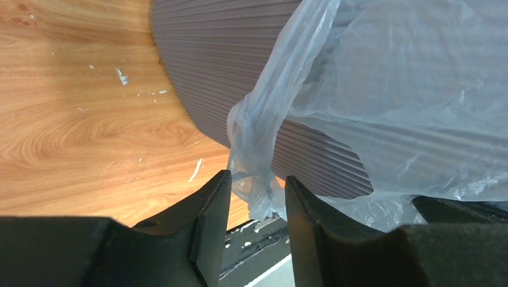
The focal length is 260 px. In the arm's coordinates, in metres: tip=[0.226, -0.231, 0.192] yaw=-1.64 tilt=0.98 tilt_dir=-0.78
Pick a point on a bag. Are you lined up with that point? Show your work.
Bag: pixel (392, 81)
Where the gripper would land, going straight down: (257, 178)
Gap right in the picture ≈ 0.013 m
Gap up in the picture ≈ 0.054 m
Picture right, in the arm's axes = (cos(yaw), sin(yaw)) = (cos(-1.64), sin(-1.64)) = (-0.069, -0.998)
Picture up, in the arm's axes = (-sin(yaw), cos(yaw)) = (0.998, -0.069)
Move = gap right × picture right + gap up × picture up = 0.013 × (-0.069, -0.998) + 0.054 × (0.998, -0.069) = (0.053, -0.017) m
Target = tip + move = (0.226, -0.231) + (0.053, -0.017) = (0.279, -0.248) m
Distance to move = √(0.053² + (-0.017)²) = 0.056 m
Lined up (within 0.02 m)? 0.056 ≥ 0.02, so no
